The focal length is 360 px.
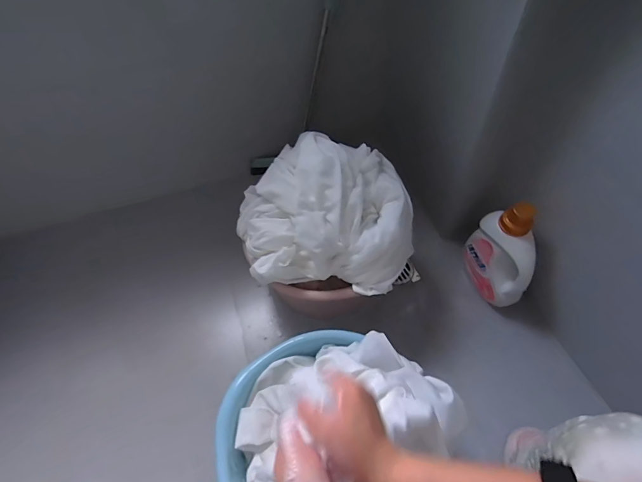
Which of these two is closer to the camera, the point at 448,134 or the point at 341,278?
the point at 341,278

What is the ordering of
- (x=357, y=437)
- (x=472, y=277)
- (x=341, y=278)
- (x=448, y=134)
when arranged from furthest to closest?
(x=472, y=277)
(x=448, y=134)
(x=341, y=278)
(x=357, y=437)

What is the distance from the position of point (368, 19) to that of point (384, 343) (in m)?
0.660

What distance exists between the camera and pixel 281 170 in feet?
2.177

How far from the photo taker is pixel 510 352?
2.579ft

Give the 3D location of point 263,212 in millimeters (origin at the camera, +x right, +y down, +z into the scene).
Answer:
(-106, -53, 667)

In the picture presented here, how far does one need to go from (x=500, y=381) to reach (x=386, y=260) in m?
0.412

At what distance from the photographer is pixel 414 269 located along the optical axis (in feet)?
2.970

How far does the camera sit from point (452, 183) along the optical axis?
81.2 cm

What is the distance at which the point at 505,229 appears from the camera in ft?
2.294

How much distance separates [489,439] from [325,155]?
67.9cm

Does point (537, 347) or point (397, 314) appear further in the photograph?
point (397, 314)

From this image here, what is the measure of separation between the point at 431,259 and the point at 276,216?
1.435 feet

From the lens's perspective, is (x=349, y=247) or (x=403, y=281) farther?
(x=403, y=281)

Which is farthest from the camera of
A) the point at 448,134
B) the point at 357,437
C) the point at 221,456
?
the point at 448,134

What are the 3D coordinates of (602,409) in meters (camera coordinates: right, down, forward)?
(0.526, 0.315, 0.673)

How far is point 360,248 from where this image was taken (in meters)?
0.630

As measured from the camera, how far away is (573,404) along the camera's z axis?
706 mm

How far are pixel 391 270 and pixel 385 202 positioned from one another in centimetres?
12.5

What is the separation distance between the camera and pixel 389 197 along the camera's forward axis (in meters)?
0.660

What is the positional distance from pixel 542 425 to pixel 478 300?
272mm

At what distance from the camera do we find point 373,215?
2.193ft

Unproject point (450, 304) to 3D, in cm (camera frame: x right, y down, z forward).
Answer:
(31.1, 15.4, 86.8)
